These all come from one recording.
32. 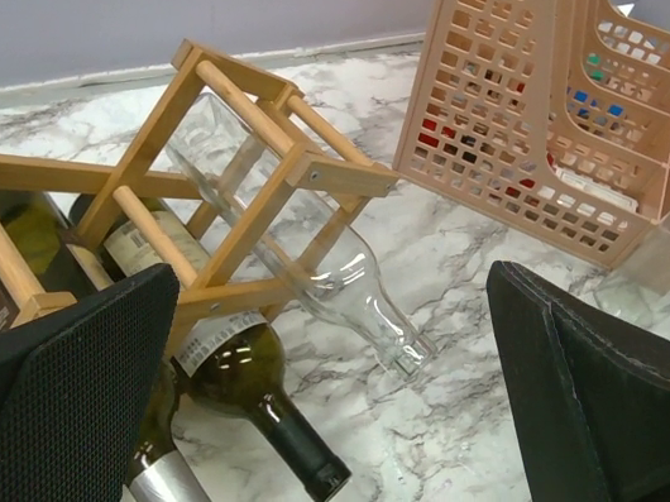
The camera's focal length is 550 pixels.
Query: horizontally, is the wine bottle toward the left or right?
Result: Left
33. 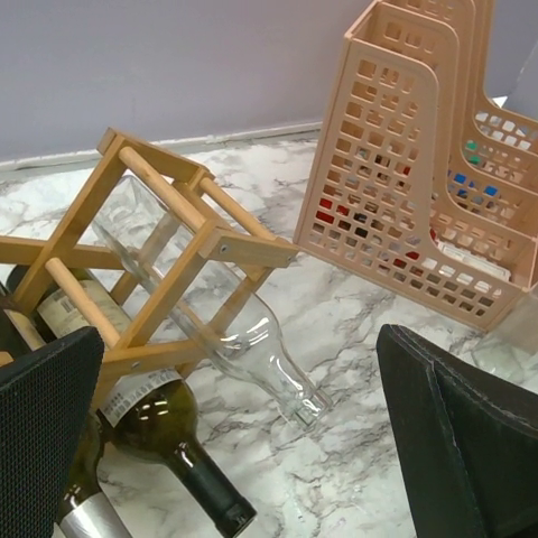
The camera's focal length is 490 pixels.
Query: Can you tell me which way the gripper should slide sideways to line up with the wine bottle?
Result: Left
